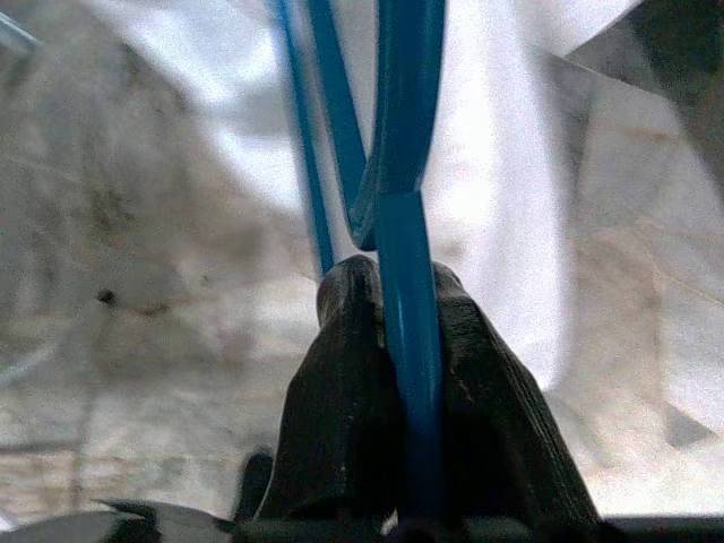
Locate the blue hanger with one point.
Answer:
[403, 215]

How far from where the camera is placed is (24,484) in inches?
34.95

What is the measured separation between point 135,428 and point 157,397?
0.069 metres

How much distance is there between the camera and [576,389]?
656mm

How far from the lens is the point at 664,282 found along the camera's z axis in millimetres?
655

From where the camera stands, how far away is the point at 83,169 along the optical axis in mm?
1147

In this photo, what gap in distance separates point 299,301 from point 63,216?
707mm

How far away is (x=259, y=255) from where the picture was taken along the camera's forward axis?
884mm

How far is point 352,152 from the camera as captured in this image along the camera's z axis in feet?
0.358

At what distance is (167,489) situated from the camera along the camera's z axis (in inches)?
30.80

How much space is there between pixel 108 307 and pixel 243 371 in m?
0.376

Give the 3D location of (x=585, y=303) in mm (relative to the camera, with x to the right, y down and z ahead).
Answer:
(335, 56, 678)

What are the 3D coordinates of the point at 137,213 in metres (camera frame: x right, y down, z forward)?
(-0.507, -0.120, 1.025)

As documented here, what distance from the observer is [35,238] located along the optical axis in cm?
112.3

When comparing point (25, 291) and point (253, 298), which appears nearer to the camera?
point (253, 298)

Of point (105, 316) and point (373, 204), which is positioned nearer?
point (373, 204)

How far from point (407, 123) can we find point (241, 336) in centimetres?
82.6
